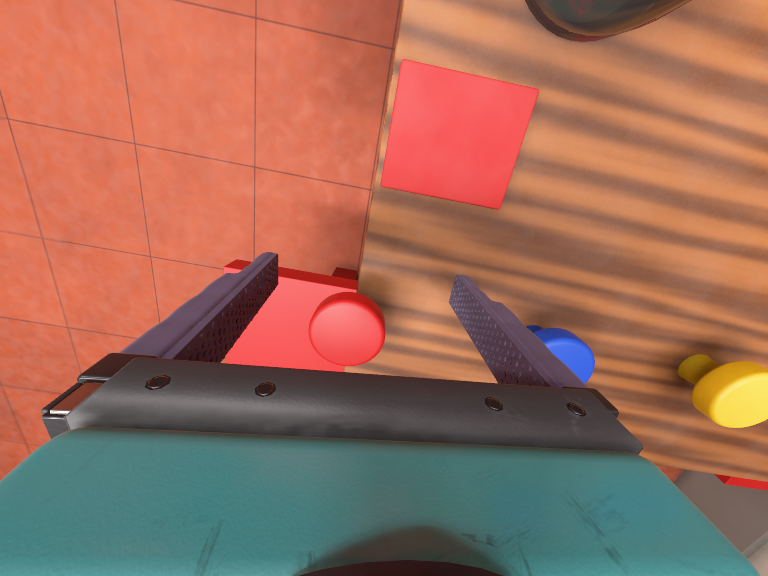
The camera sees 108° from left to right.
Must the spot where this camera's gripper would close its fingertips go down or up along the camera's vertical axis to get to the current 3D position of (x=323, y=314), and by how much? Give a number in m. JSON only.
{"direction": "down", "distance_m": 0.025}

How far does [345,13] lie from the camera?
76.2 cm

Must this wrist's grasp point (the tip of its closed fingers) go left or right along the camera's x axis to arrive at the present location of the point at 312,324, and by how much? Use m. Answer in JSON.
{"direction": "left", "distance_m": 0.039}

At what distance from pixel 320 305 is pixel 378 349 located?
53mm

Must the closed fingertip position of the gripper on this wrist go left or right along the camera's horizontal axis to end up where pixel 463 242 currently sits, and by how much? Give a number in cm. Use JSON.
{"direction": "right", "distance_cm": 7.4}

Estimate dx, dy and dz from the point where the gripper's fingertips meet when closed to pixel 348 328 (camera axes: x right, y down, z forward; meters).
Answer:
(-0.013, 0.035, -0.010)

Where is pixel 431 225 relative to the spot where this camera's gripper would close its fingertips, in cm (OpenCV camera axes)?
(4.8, -4.1, 0.6)

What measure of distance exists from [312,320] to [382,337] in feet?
0.167

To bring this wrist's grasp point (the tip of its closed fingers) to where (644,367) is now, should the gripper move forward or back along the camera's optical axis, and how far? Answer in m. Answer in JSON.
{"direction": "forward", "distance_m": 0.053}

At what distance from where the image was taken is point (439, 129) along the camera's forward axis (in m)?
0.186

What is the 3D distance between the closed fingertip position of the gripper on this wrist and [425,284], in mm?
53

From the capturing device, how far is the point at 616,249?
0.219 metres

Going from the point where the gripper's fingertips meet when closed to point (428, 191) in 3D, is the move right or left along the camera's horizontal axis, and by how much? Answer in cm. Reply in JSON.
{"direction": "right", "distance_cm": 4.4}

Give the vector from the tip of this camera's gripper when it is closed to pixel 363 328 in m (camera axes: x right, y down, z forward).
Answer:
(-0.003, 0.035, -0.010)

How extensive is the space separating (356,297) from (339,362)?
5.2 centimetres

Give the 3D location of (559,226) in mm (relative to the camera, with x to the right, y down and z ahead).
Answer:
(133, -47, 213)

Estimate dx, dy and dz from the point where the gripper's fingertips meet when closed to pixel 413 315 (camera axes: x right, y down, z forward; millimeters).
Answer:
(37, 30, 36)

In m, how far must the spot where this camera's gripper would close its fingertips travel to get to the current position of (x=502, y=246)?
0.108

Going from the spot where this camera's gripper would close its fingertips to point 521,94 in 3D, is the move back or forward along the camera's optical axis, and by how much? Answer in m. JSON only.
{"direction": "back", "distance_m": 0.030}

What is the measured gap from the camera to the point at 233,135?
878 mm
